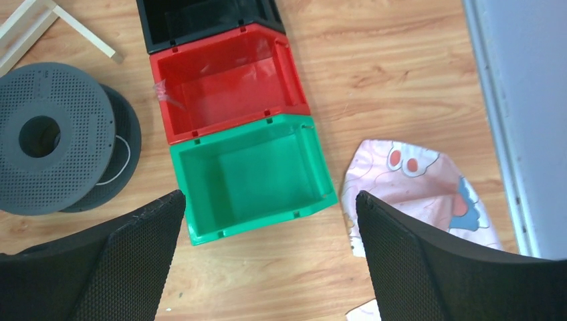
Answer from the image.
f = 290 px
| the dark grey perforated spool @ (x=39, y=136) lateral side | left |
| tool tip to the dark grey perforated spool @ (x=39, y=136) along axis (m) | 0.194 |
